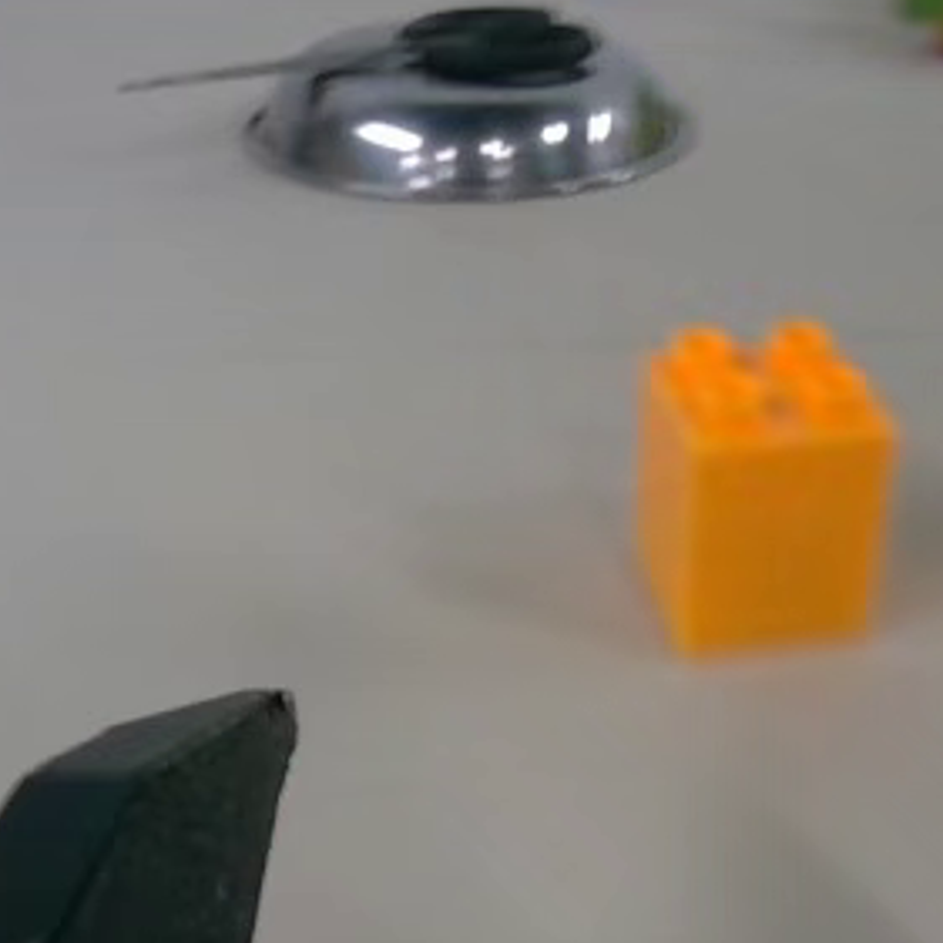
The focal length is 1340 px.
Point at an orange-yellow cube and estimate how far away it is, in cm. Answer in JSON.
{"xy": [766, 448], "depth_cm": 20.0}
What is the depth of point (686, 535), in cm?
20.8
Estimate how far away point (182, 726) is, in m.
0.09
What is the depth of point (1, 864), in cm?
6.8
